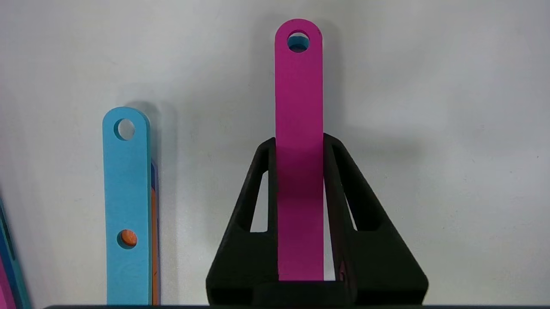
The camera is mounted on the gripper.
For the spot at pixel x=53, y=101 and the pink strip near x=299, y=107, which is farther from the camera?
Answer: the spot at pixel x=53, y=101
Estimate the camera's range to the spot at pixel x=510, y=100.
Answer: 126 millimeters
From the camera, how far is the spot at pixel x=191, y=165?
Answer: 134 millimeters
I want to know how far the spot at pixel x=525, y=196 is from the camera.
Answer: 129 millimeters
